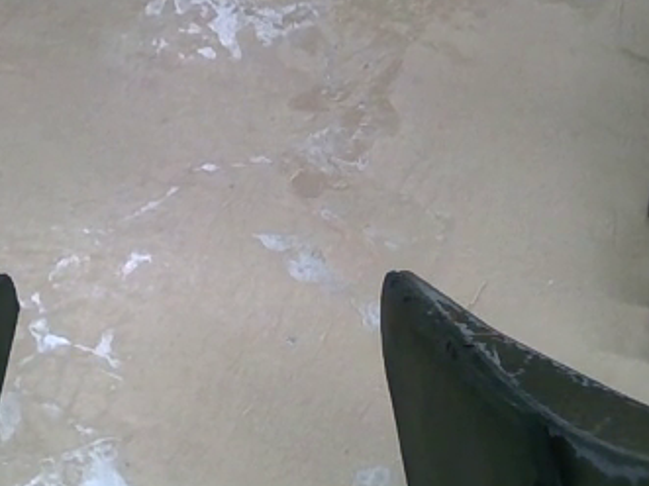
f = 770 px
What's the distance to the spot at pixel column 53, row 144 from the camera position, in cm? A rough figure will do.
32
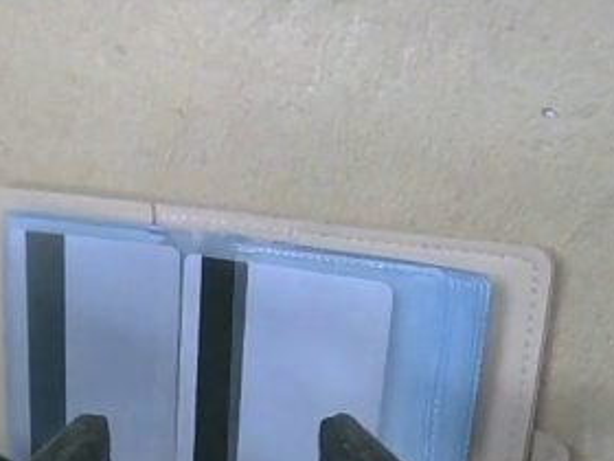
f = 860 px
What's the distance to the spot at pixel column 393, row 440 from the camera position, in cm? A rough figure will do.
21
